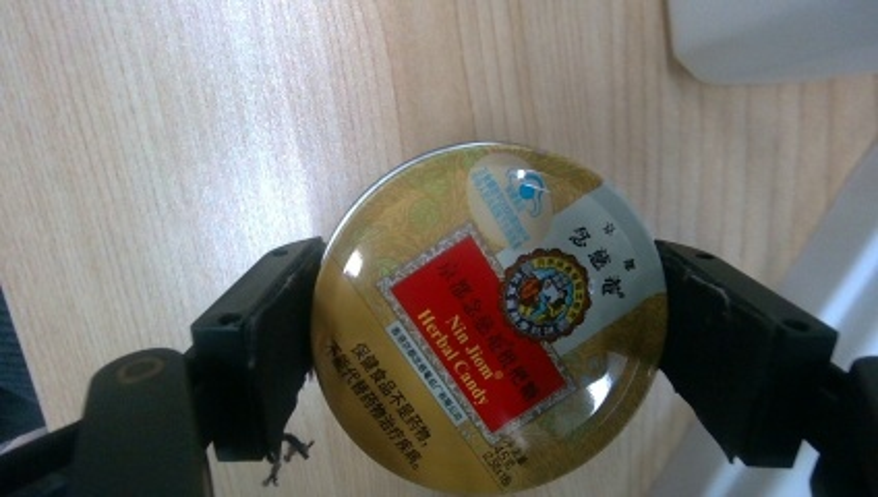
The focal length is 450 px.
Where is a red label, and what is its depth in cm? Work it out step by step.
Position in the image: (498, 365)
Edge pixels: (429, 261), (528, 409)
Apparent size = √((528 - 429)² + (409 - 261)²) = 178 px
Actual size ≈ 3.4 cm
Distance from the camera = focal length × actual size / apparent size = 450 × 3.4 / 178 = 8.6 cm
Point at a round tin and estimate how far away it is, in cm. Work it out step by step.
Position in the image: (489, 319)
Edge pixels: (313, 317), (665, 317)
Apparent size = 665 - 313 = 352 px
Actual size ≈ 6.7 cm
Distance from the camera = focal length × actual size / apparent size = 450 × 6.7 / 352 = 8.6 cm
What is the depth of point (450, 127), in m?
0.124
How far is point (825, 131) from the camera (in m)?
0.130
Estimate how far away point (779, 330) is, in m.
0.065
